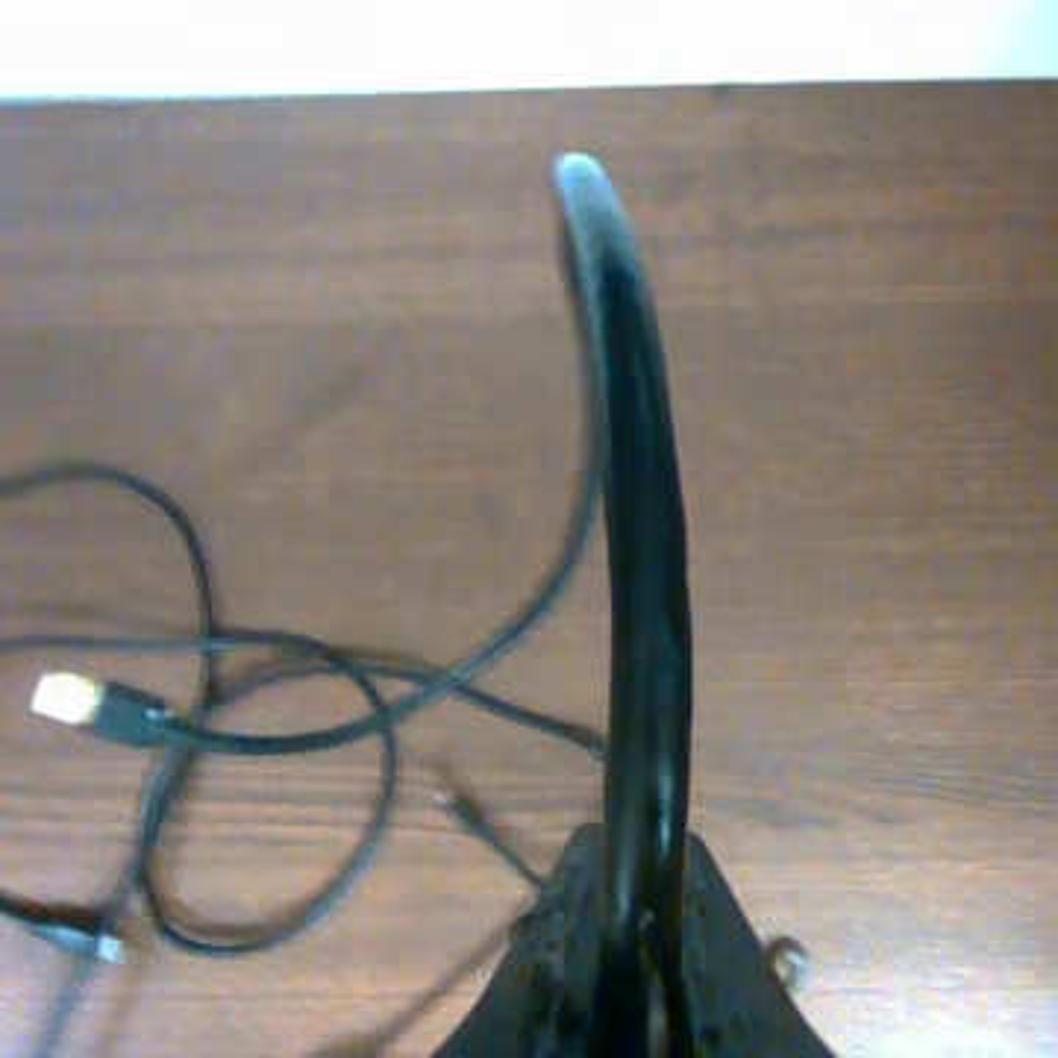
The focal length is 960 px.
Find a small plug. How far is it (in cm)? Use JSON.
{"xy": [86, 703], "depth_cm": 46.5}
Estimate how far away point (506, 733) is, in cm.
46.5
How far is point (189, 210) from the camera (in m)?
0.54
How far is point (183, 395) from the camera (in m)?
0.51
